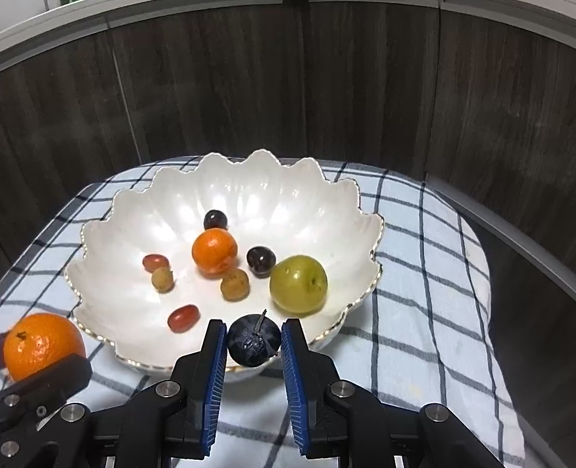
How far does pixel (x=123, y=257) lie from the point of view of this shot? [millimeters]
Around 304 mm
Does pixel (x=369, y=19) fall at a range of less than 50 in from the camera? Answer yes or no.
Yes
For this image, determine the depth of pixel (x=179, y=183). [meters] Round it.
Around 0.37 m
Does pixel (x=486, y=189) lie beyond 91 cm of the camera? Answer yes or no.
No
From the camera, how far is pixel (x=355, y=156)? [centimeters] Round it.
Around 72 cm
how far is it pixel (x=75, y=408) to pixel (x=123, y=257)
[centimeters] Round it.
Around 27 cm
